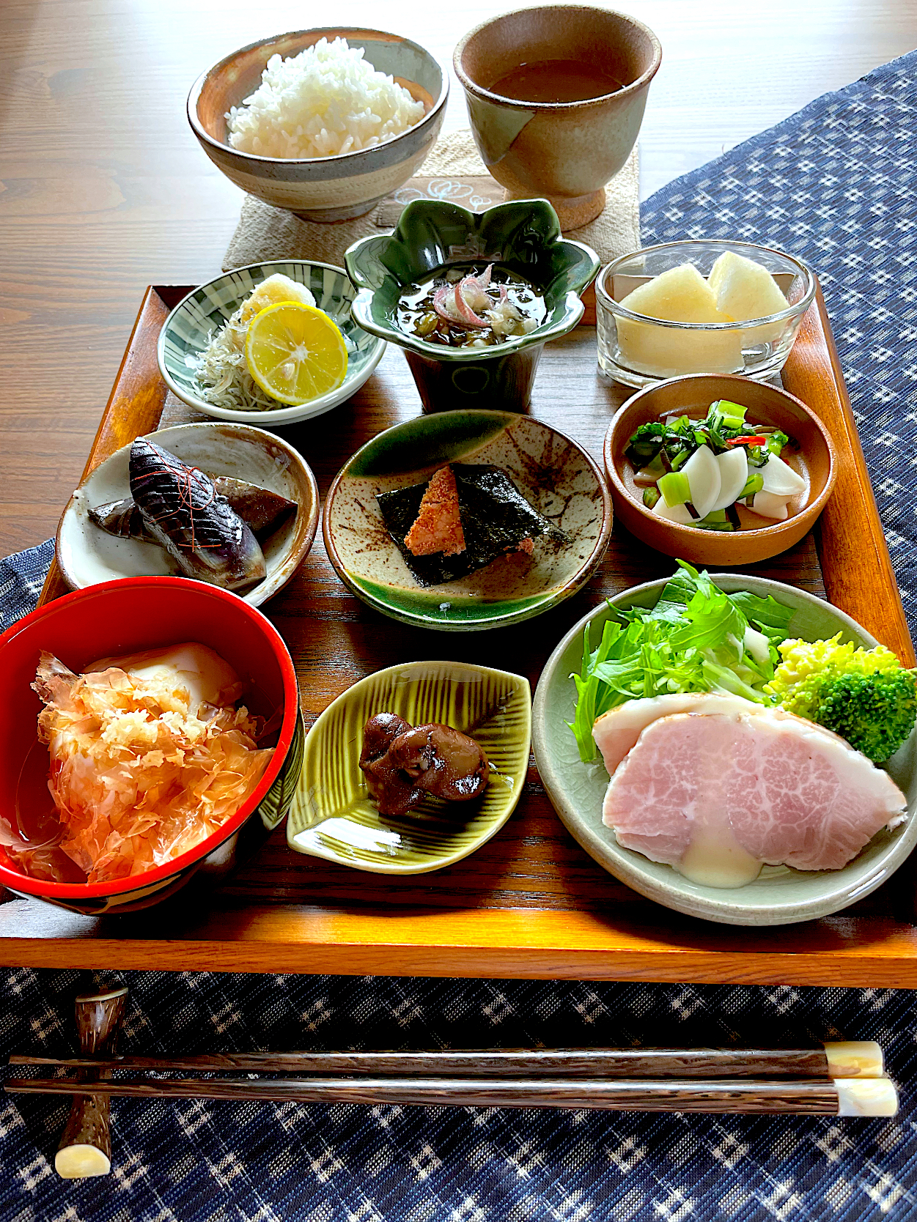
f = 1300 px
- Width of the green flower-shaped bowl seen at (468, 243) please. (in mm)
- 87 millimeters
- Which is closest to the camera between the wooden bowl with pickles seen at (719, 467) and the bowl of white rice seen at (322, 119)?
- the wooden bowl with pickles
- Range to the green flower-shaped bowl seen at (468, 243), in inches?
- 19.3 inches
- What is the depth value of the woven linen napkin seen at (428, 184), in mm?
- 625 millimeters
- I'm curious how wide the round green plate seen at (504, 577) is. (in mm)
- 100 millimeters
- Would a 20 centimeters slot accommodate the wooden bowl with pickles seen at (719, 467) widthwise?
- yes
